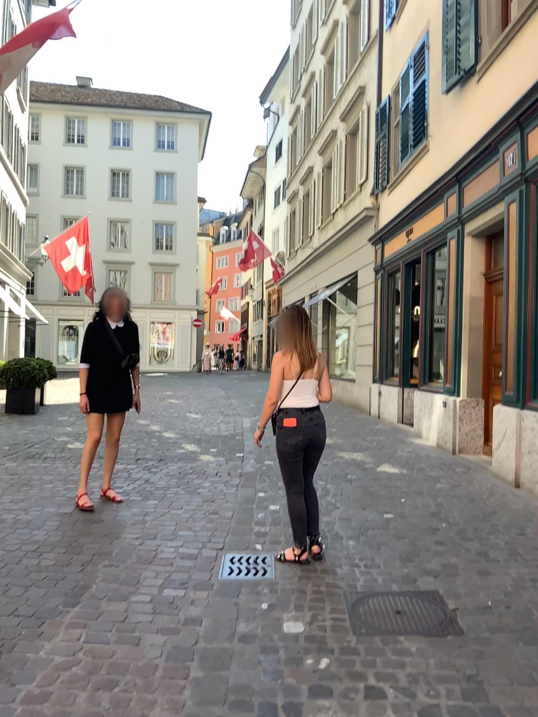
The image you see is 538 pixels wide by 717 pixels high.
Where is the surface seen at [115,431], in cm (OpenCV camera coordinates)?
(-125, 60, 483)

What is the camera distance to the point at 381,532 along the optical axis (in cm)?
415

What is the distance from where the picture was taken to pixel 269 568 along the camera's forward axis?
3.51 m

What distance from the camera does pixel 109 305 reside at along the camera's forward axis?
15.8 ft

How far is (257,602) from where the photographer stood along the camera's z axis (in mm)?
3045

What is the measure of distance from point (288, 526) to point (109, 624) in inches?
64.3

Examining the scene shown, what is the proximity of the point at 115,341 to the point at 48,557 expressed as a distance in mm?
1804

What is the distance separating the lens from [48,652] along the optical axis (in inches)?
97.1

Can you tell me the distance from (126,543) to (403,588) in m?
1.74

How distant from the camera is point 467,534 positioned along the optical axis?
161 inches

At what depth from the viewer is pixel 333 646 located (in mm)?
2600

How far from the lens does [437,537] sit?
13.2ft

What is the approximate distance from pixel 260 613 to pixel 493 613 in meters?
1.14

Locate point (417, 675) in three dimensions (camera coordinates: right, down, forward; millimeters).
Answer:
(588, 1272, 2389)

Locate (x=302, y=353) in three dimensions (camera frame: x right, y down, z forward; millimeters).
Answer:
(195, -21, 3596)

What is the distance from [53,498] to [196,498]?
1.12 metres

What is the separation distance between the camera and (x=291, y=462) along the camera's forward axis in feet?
11.9
